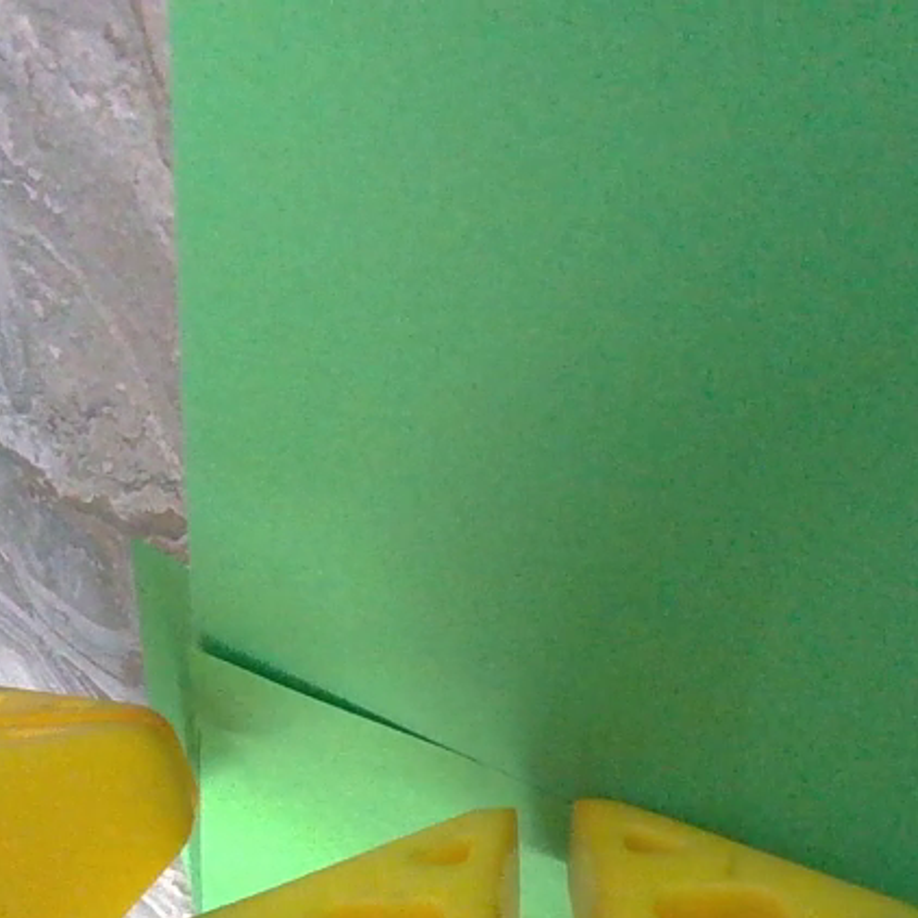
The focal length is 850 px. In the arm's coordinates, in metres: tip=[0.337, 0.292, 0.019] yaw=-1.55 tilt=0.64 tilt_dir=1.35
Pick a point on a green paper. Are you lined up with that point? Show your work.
Green paper: at (309, 784)
Going straight down, the gripper lands at: (560, 836)
Offset right in the picture ≈ -0.043 m
Offset up in the picture ≈ -0.009 m, ignoring height (the point only appears above the landing spot because of the viewpoint)
Picture right, in the arm's axes = (cos(yaw), sin(yaw)) = (cos(-1.55), sin(-1.55)) = (0.021, -1.000)
Picture up, in the arm's axes = (-sin(yaw), cos(yaw)) = (1.000, 0.021)
Move = offset right * picture right + offset up * picture up = -0.043 * (0.021, -1.000) + (-0.009) * (1.000, 0.021) = (-0.010, 0.043) m
New position = tip + move = (0.337, 0.292) + (-0.010, 0.043) = (0.327, 0.335) m
Length of the move = sqrt((-0.010)^2 + 0.043^2) = 0.044 m
Lined up (within 0.02 m)? 0.044 >= 0.02, so no
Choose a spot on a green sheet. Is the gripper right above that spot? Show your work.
Green sheet: at (710, 397)
Going straight down, the gripper lands at: (560, 836)
Offset right in the picture ≈ 0.016 m
Offset up in the picture ≈ 0.051 m
Picture right, in the arm's axes = (cos(yaw), sin(yaw)) = (cos(-1.55), sin(-1.55)) = (0.021, -1.000)
Picture up, in the arm's axes = (-sin(yaw), cos(yaw)) = (1.000, 0.021)
Move = offset right * picture right + offset up * picture up = 0.016 * (0.021, -1.000) + 0.051 * (1.000, 0.021) = (0.051, -0.015) m
New position = tip + move = (0.337, 0.292) + (0.051, -0.015) = (0.388, 0.277) m
Length of the move = sqrt(0.051^2 + (-0.015)^2) = 0.053 m
Lined up (within 0.02 m)? 0.053 >= 0.02, so no
